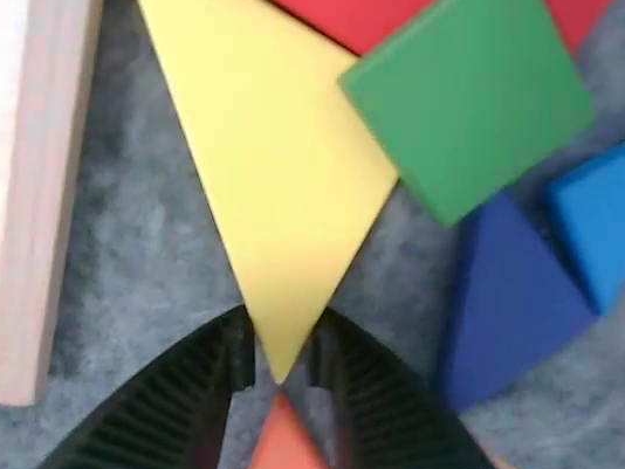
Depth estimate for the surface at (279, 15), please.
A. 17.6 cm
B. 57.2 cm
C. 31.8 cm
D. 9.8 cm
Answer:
D
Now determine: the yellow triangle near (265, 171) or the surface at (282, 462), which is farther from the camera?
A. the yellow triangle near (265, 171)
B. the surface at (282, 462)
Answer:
B
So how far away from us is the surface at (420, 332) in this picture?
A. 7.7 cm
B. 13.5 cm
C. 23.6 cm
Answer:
B
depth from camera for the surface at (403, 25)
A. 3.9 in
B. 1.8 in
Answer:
A
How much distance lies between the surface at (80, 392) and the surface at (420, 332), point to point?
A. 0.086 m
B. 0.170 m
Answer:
A
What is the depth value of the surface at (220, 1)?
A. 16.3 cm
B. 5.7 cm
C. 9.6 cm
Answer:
C
